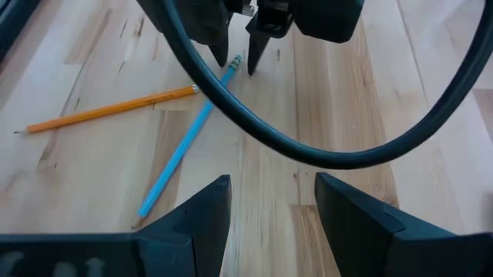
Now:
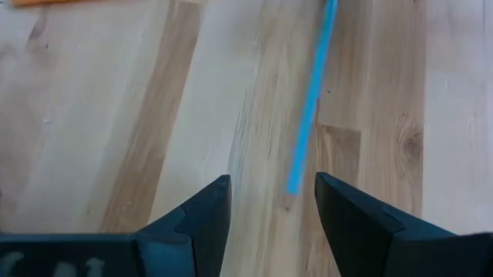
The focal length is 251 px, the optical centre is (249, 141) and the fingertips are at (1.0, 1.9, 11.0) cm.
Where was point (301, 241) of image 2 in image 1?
out of view
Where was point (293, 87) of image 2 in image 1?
[275, 174]
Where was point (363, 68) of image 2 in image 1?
[333, 148]
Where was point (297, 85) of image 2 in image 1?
[278, 171]
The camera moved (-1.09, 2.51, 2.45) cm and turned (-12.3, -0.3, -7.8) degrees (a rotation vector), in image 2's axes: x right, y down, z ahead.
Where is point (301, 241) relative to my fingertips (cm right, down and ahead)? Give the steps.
Match in image 1: out of view, so can't triangulate
Depth ≈ 15.8 cm
Right of the camera = (x − centre x) × depth / focal length = (301 − 249) × 15.8 / 251 = 3.3 cm
Down from the camera = (y − centre y) × depth / focal length = (241 − 141) × 15.8 / 251 = 6.3 cm
Offset = (right, down, depth) − fingertips = (3.3, 6.3, 15.8) − (1.0, 1.9, 11.0) = (2.3, 4.4, 4.8) cm
Is that point where the fingertips would close? no
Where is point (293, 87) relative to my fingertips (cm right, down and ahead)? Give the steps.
Match in image 1: (275, 174)
Lens distortion: small
Corrected for the turn = (275, 174) rotated by (12.3, 0.3, 7.8) degrees = (275, 123)
Parallax in y = 123 − 87 = 36 px
Pixels from centre = 123 − 141 = -18 px
Depth = (focal length × move down − pixels from centre × move ahead) / parallax = (251 × 2.51 − (-18) × 2.45) / 36 = (630.01 − (-44.1)) / 36 = 674.11 / 36 = 18.7 cm
Right of the camera = (x − centre x) × depth / focal length = (293 − 249) × 18.7 / 251 = 3.3 cm
Down from the camera = (y − centre y) × depth / focal length = (87 − 141) × 18.7 / 251 = -4.0 cm
Offset = (right, down, depth) − fingertips = (3.3, -4.0, 18.7) − (1.0, 1.9, 11.0) = (2.3, -5.9, 7.7) cm
Is that point where the fingertips would close? no
